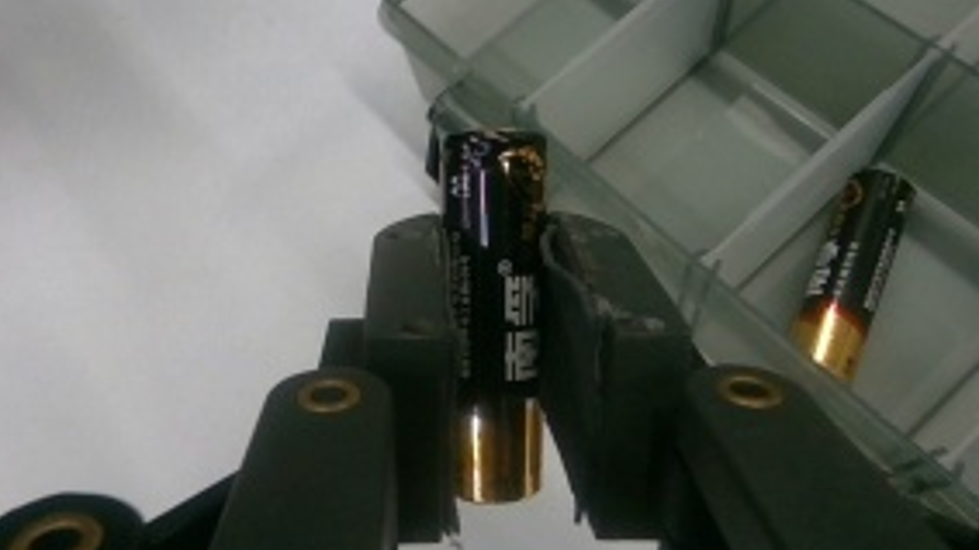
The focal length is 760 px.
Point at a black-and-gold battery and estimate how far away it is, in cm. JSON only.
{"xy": [492, 160], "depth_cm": 9.4}
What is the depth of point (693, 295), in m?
0.139
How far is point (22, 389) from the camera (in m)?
0.197
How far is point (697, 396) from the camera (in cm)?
7.4
